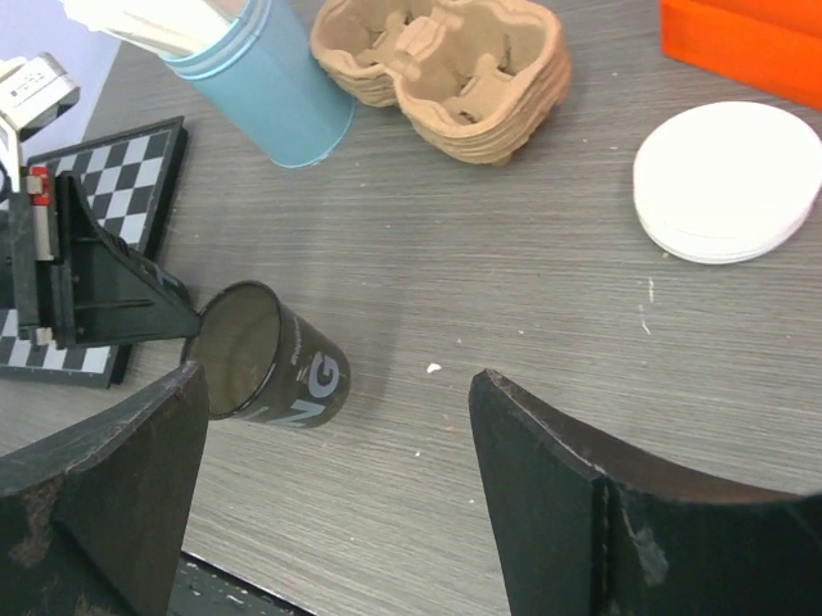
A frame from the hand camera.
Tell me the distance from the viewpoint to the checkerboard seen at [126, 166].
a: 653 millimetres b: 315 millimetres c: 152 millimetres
a: 653 millimetres
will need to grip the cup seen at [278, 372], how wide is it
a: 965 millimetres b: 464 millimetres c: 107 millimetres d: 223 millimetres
c: 107 millimetres
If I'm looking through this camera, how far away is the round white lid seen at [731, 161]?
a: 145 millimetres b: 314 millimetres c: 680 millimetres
b: 314 millimetres
